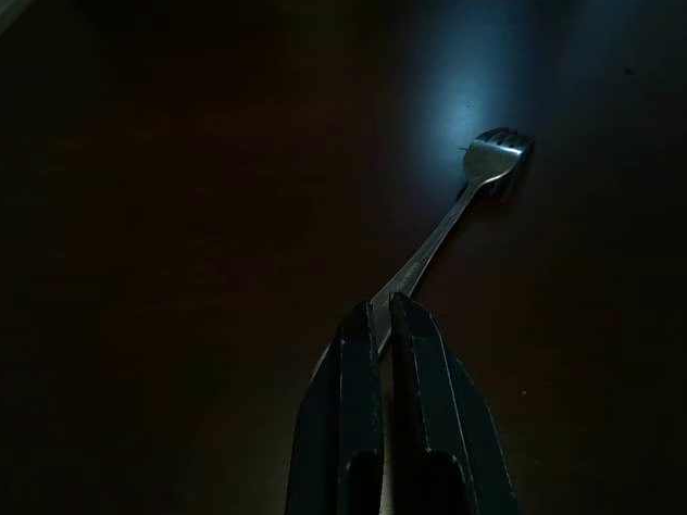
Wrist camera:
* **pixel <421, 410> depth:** 7 centimetres
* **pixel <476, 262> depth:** 15 centimetres
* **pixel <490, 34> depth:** 28 centimetres
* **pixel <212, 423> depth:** 12 centimetres
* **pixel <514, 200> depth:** 18 centimetres
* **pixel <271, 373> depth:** 13 centimetres
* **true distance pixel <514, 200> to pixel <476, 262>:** 4 centimetres
